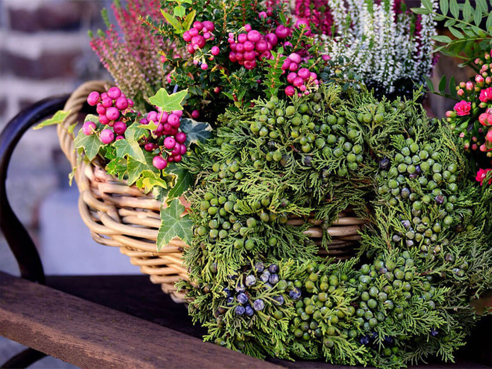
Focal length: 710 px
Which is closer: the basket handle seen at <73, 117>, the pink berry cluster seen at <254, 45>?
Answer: the pink berry cluster
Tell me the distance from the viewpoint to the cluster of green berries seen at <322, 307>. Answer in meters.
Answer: about 0.593 m
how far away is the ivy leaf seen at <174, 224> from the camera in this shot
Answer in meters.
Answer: about 0.637 m
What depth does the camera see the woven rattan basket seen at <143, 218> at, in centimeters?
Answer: about 68.0 cm
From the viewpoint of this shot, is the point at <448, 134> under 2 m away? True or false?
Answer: true
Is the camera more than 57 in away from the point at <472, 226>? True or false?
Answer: false
